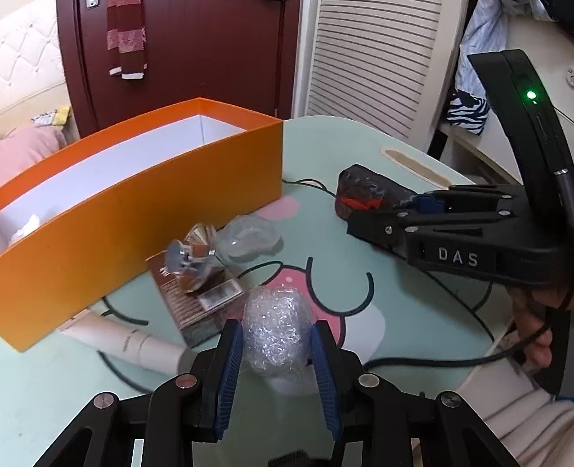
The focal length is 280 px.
The range from the camera to the surface at (436, 284) is 6.7 in.
Between the surface at (117, 403) and the surface at (310, 151), the greater distance from the camera belongs to the surface at (310, 151).
The surface at (245, 135) lies at a distance from the surface at (117, 403) of about 6.3 in.
From the lens, the surface at (399, 257) is about 7.4 in away.
Ranking the surface at (197, 315) and the surface at (245, 135) by depth, the farther comes out as the surface at (245, 135).
The Euclidean distance from the surface at (197, 315) to the surface at (436, 284) measures 6.1 in.
Straight-line distance, the surface at (399, 257) to the surface at (310, 151): 6.8 in.
From where the picture was taken, the surface at (176, 340) is about 5.2 in away.
